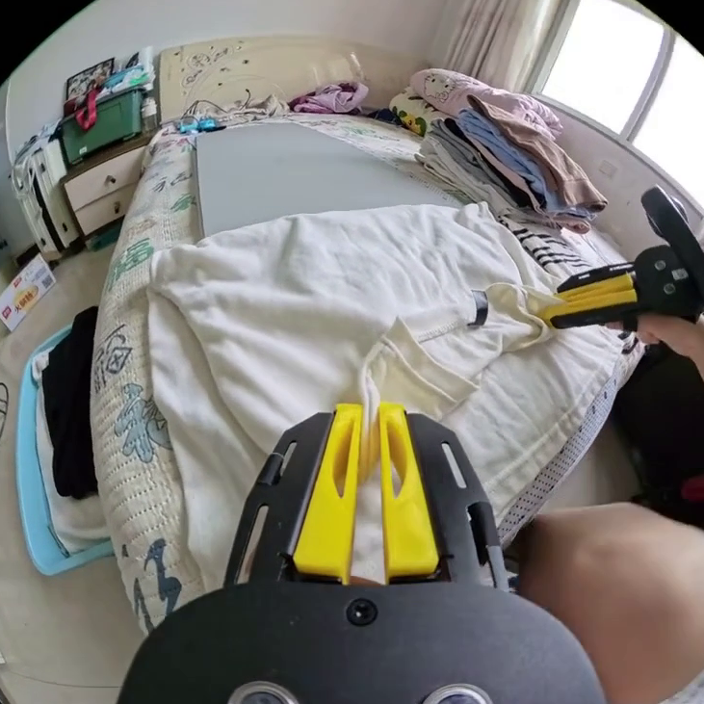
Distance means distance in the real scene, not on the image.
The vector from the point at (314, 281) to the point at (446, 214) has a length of 32 cm.
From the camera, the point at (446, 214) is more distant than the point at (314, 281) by 17 cm.
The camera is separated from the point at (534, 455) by 20 cm.
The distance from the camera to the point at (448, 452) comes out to 9 cm.
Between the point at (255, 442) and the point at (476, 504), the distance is 15 cm.
